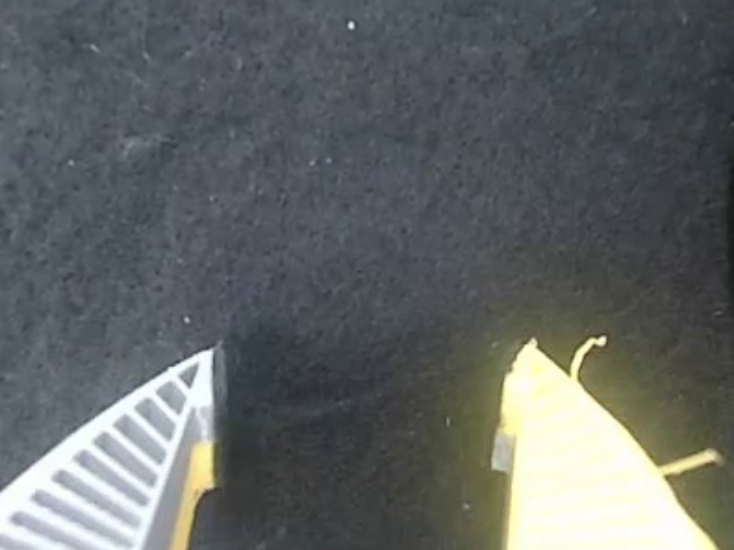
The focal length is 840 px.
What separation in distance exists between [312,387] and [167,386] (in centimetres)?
2.5

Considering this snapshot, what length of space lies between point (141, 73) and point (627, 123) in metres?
0.075

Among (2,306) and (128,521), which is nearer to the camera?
(128,521)

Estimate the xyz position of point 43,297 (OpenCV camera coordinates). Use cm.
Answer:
(-4.7, 0.3, 12.1)

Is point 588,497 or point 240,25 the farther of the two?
point 240,25

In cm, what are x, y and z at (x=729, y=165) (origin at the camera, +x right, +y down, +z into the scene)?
(5.7, -1.7, 13.7)

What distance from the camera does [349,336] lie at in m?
0.129

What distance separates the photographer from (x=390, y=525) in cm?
13.2

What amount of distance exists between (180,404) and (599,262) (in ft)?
0.225

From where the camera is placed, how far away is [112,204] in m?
0.121

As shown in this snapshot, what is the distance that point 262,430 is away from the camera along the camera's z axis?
12.8cm

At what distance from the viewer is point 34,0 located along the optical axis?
4.62 inches

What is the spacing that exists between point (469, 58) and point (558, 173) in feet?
0.074

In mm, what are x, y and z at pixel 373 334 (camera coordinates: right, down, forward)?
(1, 9, 129)

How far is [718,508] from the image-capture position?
141 mm

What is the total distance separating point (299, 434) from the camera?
0.129 meters

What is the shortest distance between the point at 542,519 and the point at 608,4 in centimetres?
8.1

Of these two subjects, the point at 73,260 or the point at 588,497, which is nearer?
the point at 588,497

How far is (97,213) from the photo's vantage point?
121mm

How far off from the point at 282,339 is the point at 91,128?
4.2 centimetres

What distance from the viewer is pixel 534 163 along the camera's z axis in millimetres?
132
